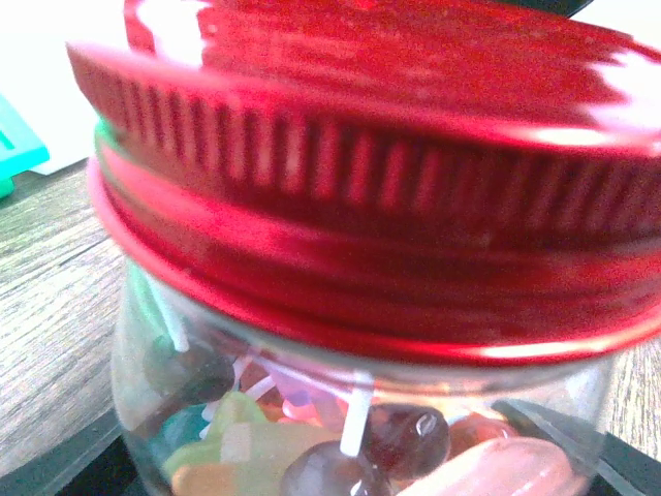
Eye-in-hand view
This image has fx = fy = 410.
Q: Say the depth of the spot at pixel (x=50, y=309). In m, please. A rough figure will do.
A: The distance from the camera to the spot at pixel (x=50, y=309) is 0.17 m.
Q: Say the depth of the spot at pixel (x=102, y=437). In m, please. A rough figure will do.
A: The distance from the camera to the spot at pixel (x=102, y=437) is 0.06 m.
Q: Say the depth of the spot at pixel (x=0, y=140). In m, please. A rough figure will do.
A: The distance from the camera to the spot at pixel (x=0, y=140) is 0.20 m.
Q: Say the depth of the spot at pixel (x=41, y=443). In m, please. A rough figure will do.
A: The distance from the camera to the spot at pixel (x=41, y=443) is 0.13 m.
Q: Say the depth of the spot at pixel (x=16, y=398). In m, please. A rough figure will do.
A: The distance from the camera to the spot at pixel (x=16, y=398) is 0.14 m.
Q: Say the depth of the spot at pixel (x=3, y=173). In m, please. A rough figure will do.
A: The distance from the camera to the spot at pixel (x=3, y=173) is 0.21 m.
